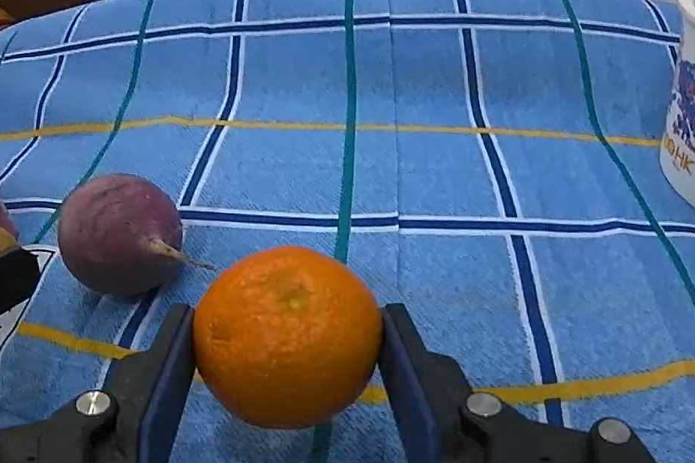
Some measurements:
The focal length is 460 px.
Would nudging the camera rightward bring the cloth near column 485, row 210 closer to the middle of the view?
yes
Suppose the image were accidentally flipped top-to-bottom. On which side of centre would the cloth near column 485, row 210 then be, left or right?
right
